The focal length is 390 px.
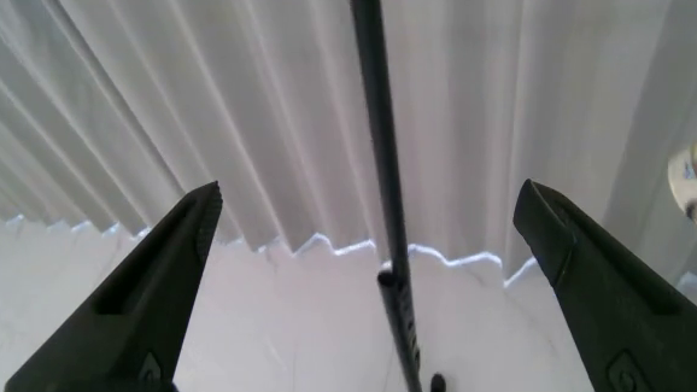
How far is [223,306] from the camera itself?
1395mm

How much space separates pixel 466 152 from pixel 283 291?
78.3 centimetres

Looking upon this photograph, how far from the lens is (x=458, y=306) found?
1226 mm

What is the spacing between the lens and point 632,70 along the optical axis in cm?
82.9

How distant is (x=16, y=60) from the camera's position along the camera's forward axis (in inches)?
49.42

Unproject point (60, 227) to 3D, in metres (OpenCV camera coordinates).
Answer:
(-1.432, 0.156, 1.889)

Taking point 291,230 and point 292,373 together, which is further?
point 291,230

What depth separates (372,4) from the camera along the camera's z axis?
0.247m

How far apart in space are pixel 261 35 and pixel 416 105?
425 mm

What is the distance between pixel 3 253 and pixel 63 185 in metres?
0.585

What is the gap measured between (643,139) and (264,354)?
3.885 ft

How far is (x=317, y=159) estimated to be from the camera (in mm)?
1220

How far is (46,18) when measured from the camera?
3.608ft

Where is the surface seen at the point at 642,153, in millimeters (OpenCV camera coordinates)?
(699, -100, 950)

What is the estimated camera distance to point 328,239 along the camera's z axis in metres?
1.481

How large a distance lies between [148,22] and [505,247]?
1.207 metres

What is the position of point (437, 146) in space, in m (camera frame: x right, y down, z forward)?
(0.241, -0.134, 1.083)

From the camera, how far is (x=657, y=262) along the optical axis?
1116mm

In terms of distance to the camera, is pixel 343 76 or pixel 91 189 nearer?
pixel 343 76

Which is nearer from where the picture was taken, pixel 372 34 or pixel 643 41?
pixel 372 34

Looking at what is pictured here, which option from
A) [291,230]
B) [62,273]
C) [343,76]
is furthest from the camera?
[62,273]

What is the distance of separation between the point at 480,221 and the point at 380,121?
1012 mm

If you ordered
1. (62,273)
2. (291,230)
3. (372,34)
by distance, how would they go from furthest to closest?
(62,273) > (291,230) > (372,34)
